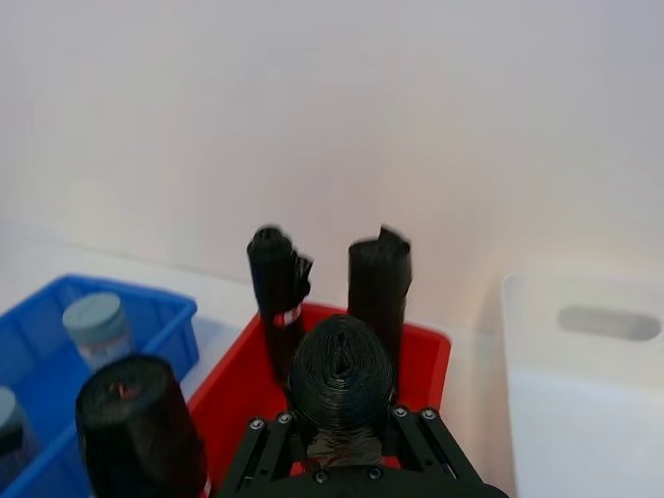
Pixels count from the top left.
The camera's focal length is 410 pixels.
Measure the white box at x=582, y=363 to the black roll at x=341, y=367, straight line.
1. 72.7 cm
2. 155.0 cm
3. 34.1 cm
3
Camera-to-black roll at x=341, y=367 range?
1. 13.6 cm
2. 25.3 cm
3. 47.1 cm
1
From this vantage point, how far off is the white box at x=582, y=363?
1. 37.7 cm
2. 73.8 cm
1
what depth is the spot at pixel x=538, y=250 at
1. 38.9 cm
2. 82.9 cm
1
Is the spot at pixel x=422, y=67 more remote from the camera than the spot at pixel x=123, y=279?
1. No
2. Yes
1
